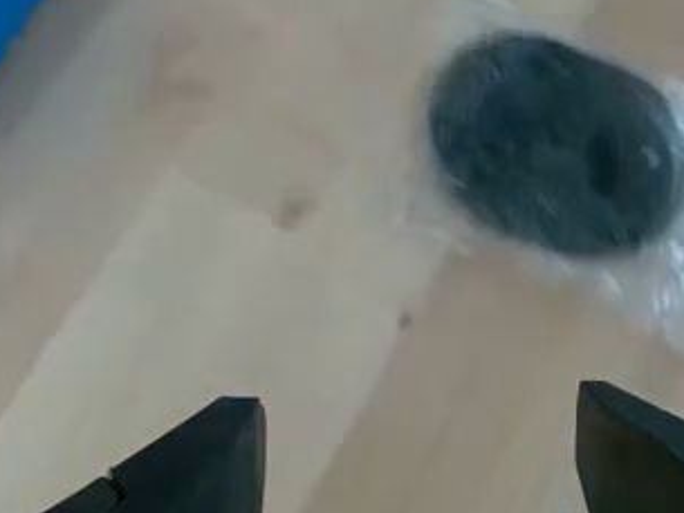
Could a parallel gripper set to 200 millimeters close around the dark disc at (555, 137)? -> yes
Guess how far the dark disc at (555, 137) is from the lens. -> 25.7 centimeters
